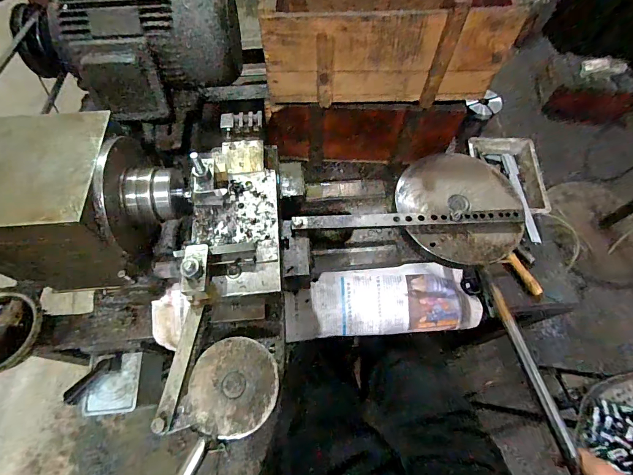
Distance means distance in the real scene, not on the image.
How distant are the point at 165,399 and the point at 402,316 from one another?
14.54 inches

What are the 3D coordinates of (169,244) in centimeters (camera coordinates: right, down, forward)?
(-23.2, 0.9, 54.3)

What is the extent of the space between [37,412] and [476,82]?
1573mm

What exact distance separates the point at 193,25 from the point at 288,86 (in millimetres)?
195

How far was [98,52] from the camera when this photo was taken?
51.3 centimetres

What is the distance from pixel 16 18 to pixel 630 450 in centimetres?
121.1

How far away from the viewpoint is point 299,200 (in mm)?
576

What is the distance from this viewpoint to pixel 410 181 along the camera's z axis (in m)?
0.551

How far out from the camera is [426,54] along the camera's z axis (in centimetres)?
48.8

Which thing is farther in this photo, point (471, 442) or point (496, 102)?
point (496, 102)

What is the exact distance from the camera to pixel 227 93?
823mm

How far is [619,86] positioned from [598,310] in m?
1.092

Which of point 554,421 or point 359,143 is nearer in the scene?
point 554,421

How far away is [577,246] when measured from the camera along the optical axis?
1.260 meters

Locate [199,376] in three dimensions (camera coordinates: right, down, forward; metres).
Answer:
(-0.133, 0.155, 0.404)

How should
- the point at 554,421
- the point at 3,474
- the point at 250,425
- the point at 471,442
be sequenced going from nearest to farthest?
the point at 250,425 < the point at 554,421 < the point at 471,442 < the point at 3,474

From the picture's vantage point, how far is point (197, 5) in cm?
53.5

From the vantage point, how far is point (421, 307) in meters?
0.591

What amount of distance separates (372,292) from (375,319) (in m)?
0.045

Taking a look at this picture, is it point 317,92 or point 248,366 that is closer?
point 248,366

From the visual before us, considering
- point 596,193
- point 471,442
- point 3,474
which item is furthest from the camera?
point 596,193

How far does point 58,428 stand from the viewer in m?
1.174

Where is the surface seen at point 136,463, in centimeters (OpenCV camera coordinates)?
(-57.0, 70.8, 114.9)
